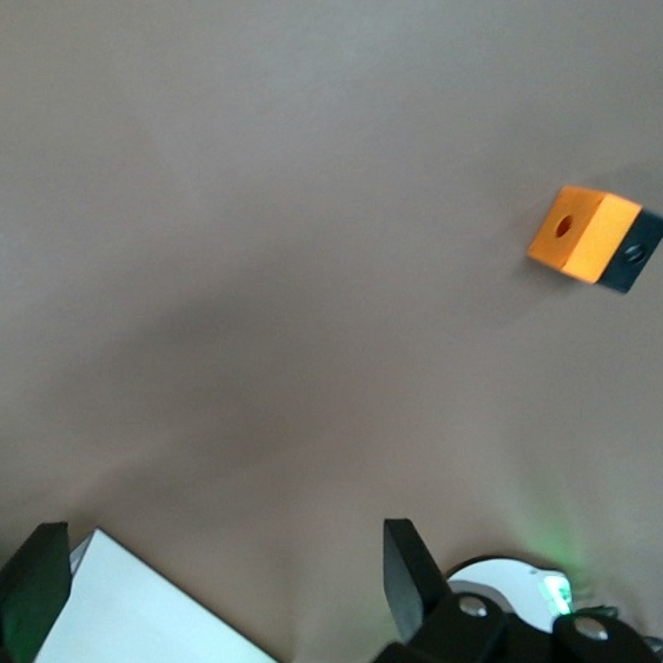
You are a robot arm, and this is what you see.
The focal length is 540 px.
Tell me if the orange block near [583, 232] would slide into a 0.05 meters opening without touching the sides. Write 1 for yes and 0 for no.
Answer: 0
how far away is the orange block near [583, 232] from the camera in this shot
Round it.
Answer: approx. 0.45 meters
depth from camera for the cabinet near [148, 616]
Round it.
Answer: approx. 0.61 meters
